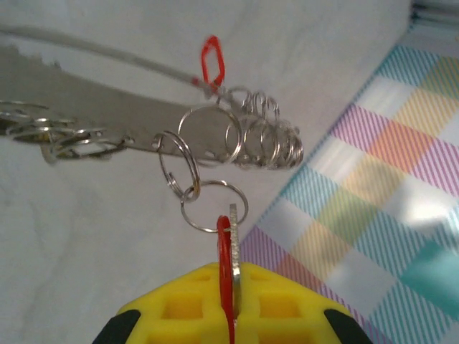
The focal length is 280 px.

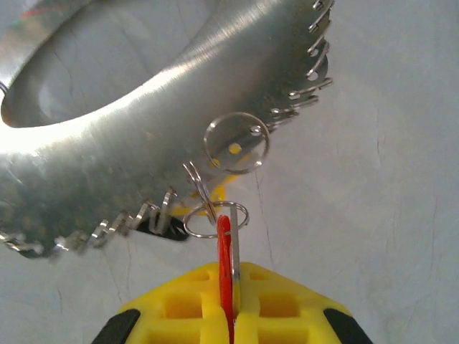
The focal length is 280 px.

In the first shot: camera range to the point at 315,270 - 54.3 cm
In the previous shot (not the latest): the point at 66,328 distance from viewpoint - 37.3 cm
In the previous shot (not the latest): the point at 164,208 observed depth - 37.8 cm
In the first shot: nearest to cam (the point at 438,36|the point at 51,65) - the point at 51,65
